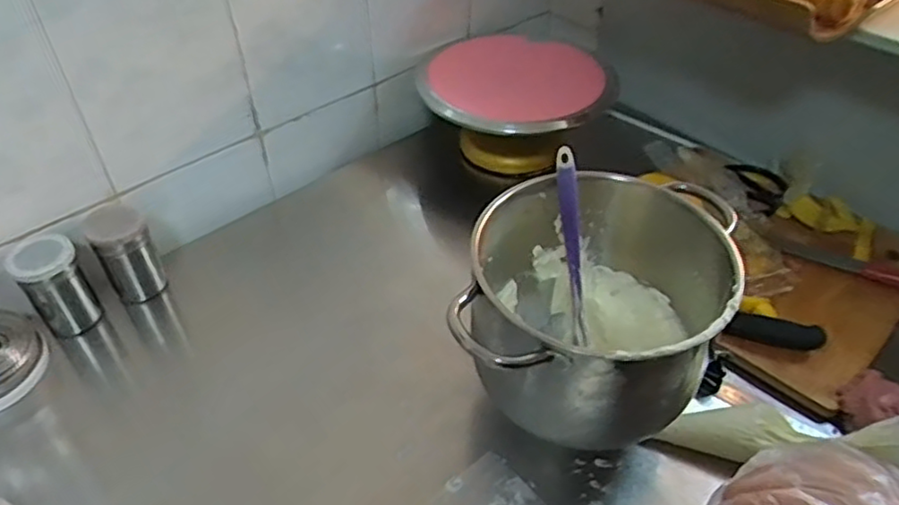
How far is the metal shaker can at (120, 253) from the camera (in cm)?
82.6
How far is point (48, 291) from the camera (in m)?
0.760
